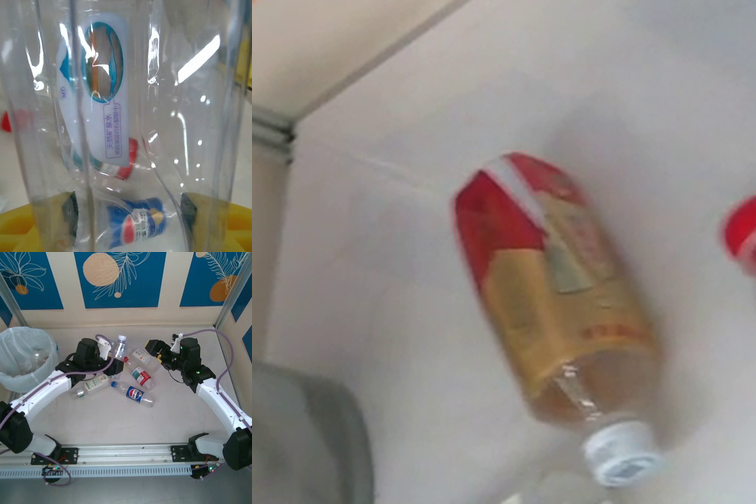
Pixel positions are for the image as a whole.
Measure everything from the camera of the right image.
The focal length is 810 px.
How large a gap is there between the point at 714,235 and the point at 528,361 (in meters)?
0.11

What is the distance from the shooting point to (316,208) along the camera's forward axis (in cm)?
76.1

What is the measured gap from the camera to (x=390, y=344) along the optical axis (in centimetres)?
60.1

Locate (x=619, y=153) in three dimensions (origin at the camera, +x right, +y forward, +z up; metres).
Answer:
(0.063, 0.472, 0.056)

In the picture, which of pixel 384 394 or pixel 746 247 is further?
pixel 384 394

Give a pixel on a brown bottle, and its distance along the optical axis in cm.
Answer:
(555,293), 39.5 cm

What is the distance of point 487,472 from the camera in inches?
19.09

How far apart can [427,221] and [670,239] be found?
0.23 metres

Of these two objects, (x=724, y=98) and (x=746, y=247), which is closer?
(x=746, y=247)

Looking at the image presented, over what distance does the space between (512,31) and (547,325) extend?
0.901ft

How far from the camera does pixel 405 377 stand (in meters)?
0.58

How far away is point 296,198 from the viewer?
2.651ft

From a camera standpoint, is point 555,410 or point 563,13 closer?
point 555,410

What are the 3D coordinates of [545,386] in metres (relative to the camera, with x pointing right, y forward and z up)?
(0.018, 0.382, -0.062)

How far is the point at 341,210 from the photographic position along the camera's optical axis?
0.72 m

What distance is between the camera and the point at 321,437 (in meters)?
0.57

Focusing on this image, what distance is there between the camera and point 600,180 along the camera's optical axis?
1.569 feet

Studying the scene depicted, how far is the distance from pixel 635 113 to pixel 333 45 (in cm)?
38.8
